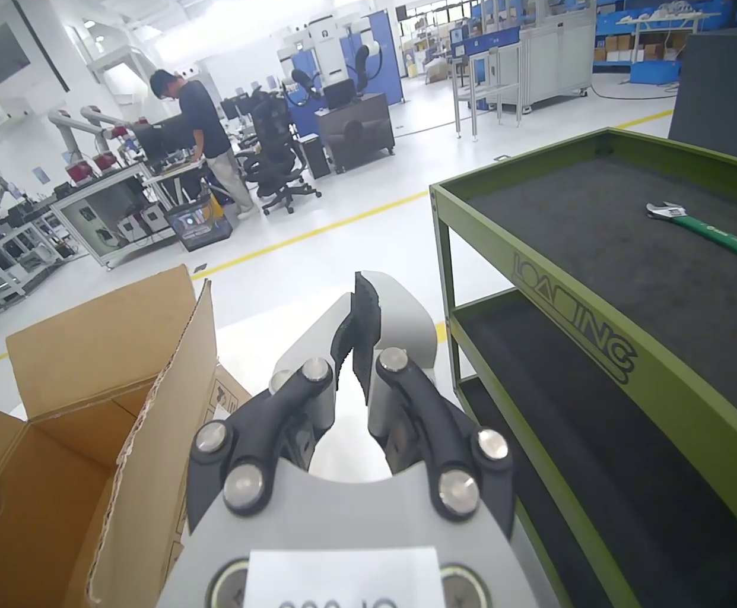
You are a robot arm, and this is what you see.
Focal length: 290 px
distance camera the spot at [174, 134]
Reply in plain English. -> Looks like 2.44 m.
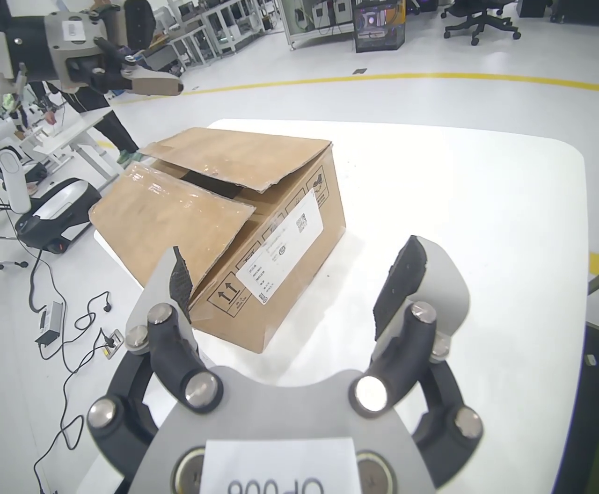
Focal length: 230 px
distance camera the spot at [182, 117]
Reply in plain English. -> Looks like 2.85 m.
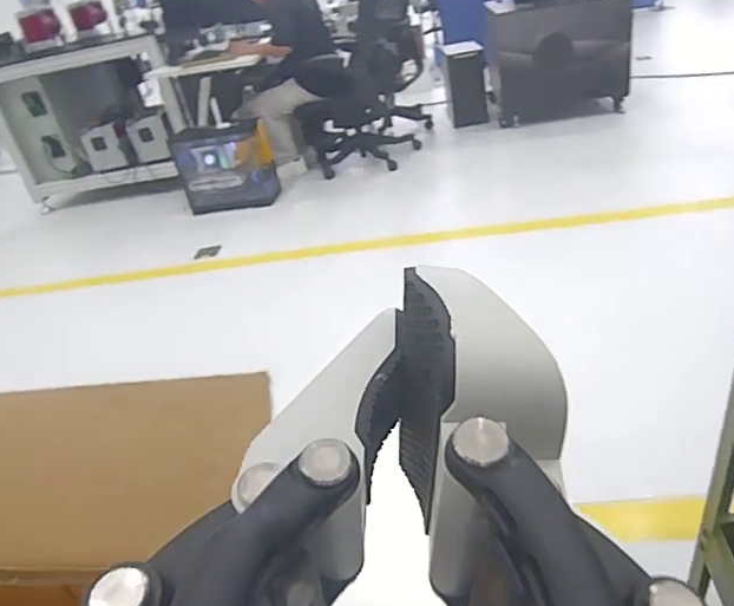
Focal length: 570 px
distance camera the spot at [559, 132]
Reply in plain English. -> Looks like 3.01 m.
